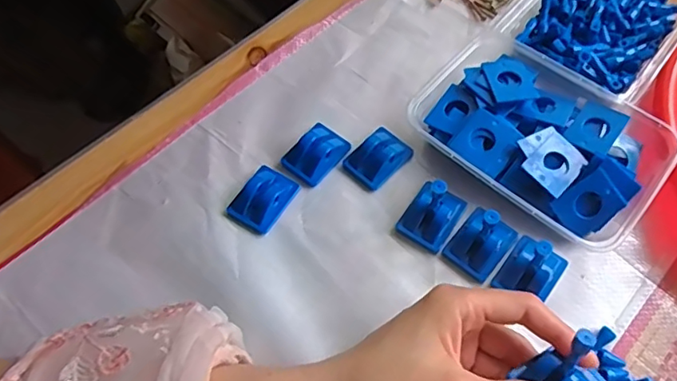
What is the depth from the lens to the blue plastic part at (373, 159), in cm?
40.2
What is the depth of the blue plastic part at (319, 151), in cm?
40.4
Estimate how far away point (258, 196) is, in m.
0.383
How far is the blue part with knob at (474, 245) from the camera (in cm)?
35.5
